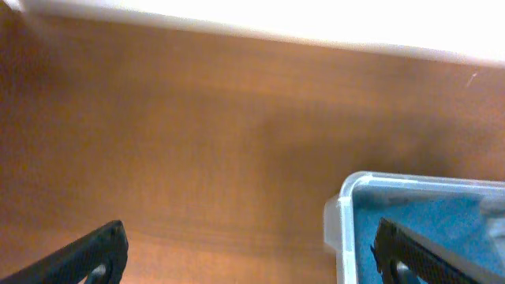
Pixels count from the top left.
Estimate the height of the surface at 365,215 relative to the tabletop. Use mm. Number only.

122

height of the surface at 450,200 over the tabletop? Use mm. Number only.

115

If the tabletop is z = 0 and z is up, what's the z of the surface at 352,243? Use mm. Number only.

132

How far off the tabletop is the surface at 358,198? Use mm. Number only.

120

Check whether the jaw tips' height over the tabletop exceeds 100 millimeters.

Yes

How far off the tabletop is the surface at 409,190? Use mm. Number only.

129

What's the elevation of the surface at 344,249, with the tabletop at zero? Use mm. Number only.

137

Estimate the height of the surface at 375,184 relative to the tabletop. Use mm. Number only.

135

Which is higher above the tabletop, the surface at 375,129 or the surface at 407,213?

surface at 407,213

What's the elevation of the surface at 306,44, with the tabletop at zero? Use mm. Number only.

0

